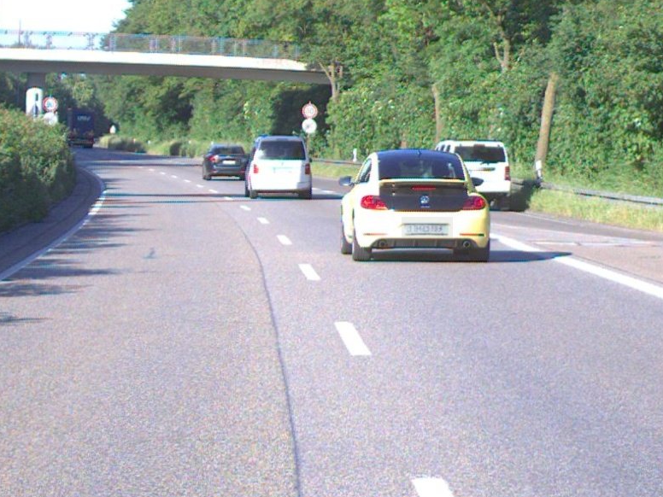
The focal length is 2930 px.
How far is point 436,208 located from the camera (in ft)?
121

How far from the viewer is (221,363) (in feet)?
66.6

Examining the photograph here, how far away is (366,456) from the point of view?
14434mm

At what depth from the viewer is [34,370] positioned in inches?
767

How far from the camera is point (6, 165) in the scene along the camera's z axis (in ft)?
153

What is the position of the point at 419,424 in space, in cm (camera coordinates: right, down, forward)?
(49, 97, 1617)

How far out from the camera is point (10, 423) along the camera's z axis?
15984 millimetres

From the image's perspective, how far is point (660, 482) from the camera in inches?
532

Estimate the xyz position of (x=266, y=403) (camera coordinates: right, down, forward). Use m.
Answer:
(-0.38, 0.91, 17.32)

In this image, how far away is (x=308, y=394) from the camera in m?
18.1

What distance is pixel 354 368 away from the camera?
1992cm
